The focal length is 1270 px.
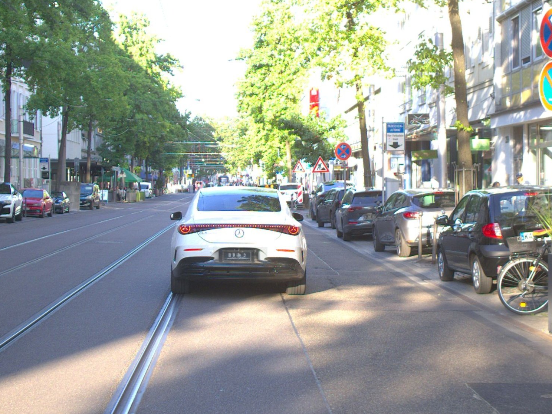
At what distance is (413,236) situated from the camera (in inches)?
1048

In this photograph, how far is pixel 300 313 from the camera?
15.0 m

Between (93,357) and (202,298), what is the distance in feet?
18.9

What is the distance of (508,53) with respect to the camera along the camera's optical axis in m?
38.9

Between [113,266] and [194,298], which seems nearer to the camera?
[194,298]

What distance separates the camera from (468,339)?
12.9m

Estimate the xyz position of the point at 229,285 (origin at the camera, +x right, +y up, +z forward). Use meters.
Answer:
(-0.60, -1.00, 16.38)

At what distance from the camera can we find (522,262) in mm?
15185

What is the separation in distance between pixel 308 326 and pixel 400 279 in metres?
7.73

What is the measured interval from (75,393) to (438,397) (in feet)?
8.54

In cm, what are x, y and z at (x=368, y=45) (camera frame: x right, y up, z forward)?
(280, 487, 3881)

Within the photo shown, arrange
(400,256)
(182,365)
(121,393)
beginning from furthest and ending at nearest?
(400,256) > (182,365) > (121,393)

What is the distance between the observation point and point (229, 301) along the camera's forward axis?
16.1 meters

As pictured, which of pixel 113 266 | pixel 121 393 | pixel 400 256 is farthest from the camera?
pixel 400 256

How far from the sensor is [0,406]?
8437 mm

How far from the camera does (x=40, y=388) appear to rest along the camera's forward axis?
31.0 feet

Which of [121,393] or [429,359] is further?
[429,359]

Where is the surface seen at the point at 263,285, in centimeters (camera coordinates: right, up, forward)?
(-16, -100, 1624)

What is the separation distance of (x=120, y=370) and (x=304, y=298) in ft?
22.2

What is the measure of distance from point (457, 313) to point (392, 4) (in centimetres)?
2308

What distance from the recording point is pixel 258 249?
52.2ft

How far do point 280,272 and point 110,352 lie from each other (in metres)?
4.94

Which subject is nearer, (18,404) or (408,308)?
(18,404)
